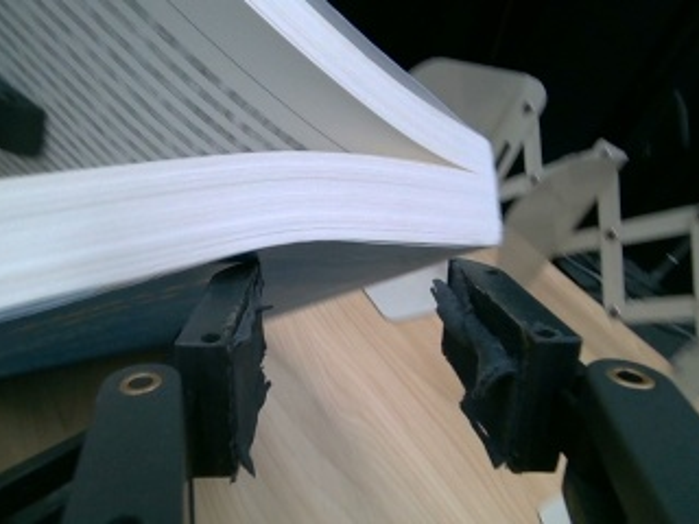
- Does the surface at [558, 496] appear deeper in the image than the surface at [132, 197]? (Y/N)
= Y
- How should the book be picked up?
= Grip the whole thickness of pages and cover together firmly, supporting it from below so the pages don't flop or tear.
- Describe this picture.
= A thick open book sits above a light wood-grain table, with two worn black gripper fingers in front and pale jointed robot-like parts in the dark background.
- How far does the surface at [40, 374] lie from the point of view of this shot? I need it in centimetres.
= 25.3
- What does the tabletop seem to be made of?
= It seems to be made of light-colored wood or a wood-look laminate.
